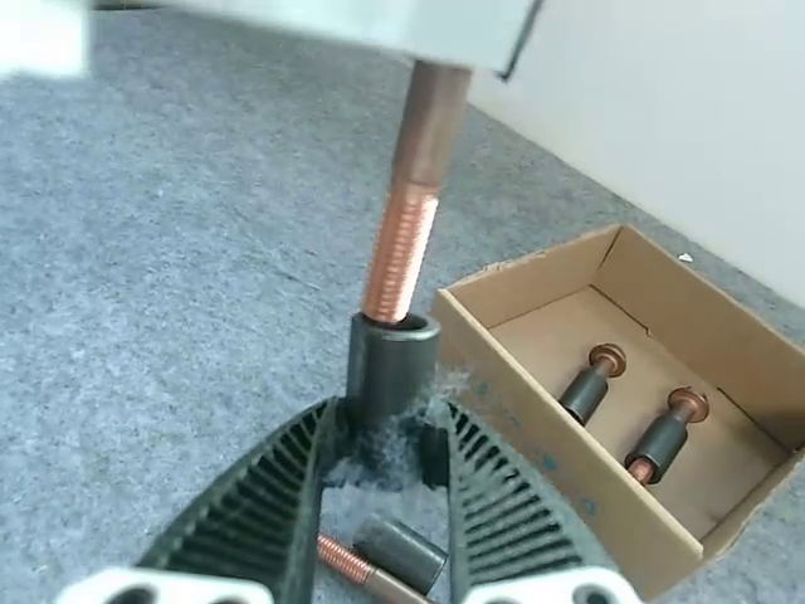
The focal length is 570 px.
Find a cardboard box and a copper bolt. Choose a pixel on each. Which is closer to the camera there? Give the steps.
Cardboard box: at (523, 321), depth ≈ 34.6 cm
Copper bolt: at (608, 357), depth ≈ 31.4 cm
Compare the depths: 31.4 < 34.6
Answer: copper bolt
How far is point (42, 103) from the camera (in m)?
0.419
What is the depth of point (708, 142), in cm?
42.9
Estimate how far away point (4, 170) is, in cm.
35.5
